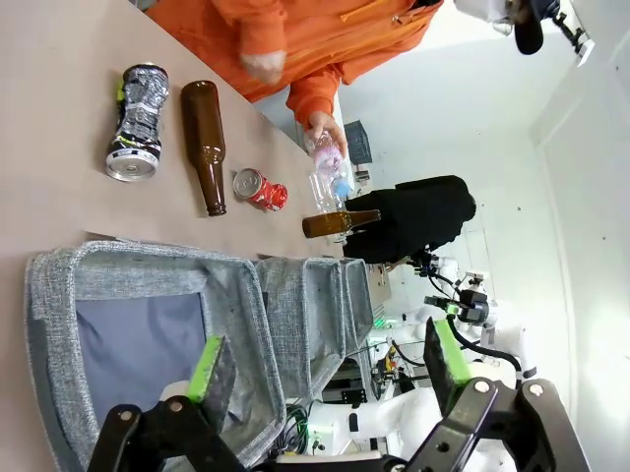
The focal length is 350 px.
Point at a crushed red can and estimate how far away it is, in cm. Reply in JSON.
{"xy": [261, 190], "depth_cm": 59.0}
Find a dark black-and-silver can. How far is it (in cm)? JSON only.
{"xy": [136, 122], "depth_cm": 31.8}
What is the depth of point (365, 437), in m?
0.939
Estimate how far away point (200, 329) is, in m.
0.427
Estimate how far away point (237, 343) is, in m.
0.459
